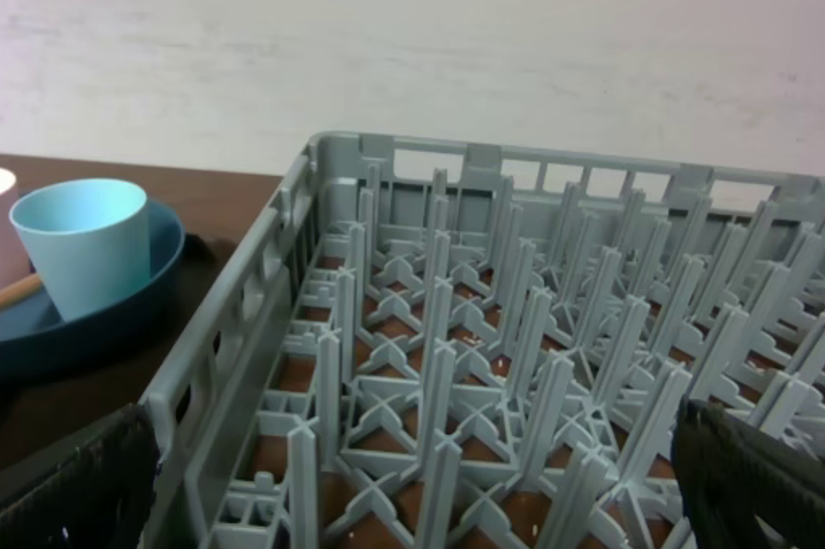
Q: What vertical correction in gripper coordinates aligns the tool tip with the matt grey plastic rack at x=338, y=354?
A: Down 2.9 inches.
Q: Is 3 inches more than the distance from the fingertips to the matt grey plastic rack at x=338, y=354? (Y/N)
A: N.
